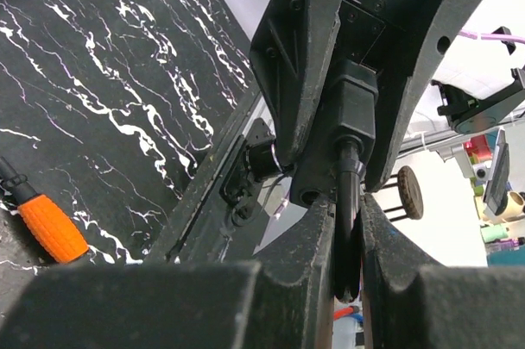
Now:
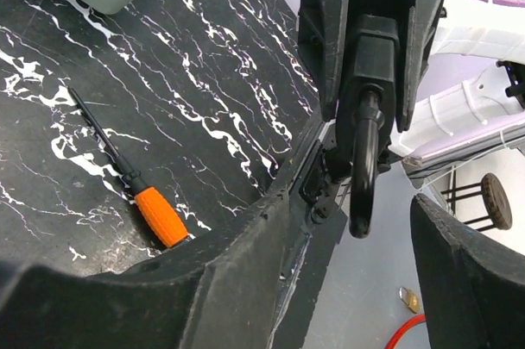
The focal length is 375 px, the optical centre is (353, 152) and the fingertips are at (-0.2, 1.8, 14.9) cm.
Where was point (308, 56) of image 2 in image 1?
[258, 65]
